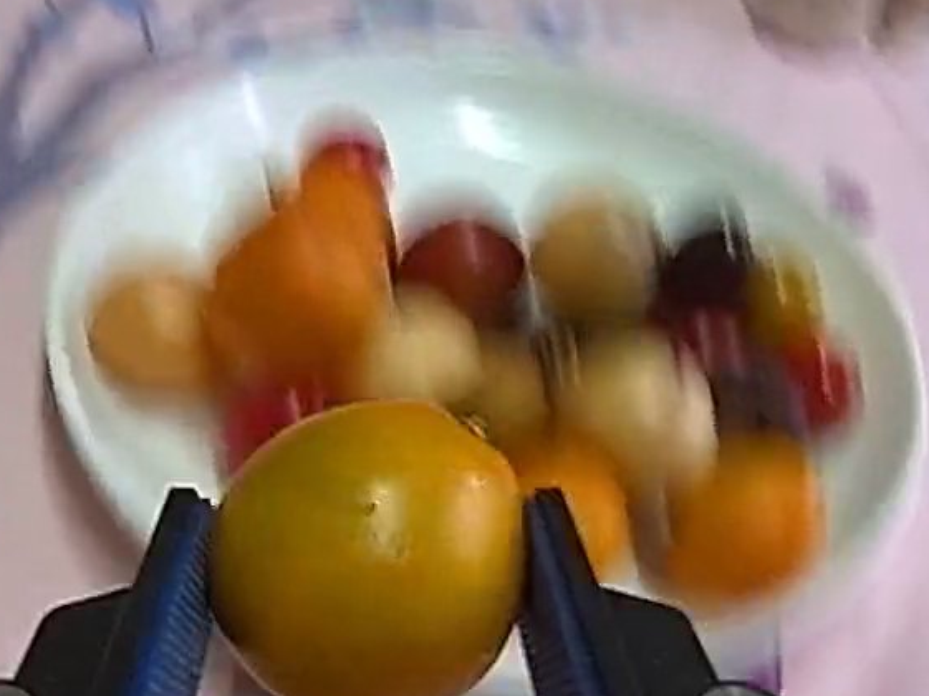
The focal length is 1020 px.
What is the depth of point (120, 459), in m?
0.23
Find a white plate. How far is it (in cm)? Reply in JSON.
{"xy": [509, 131], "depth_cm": 37.7}
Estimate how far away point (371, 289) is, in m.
0.25
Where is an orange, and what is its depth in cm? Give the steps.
Pixel: (371, 536)
Endpoints: (211, 564), (522, 564)
Span in the image = 522 − 211 = 311 px
Physical span ≈ 3.5 cm
Depth = focal length × physical span ÷ span in the image = 1020 × 3.5 ÷ 311 = 11.5 cm
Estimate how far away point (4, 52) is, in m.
0.41
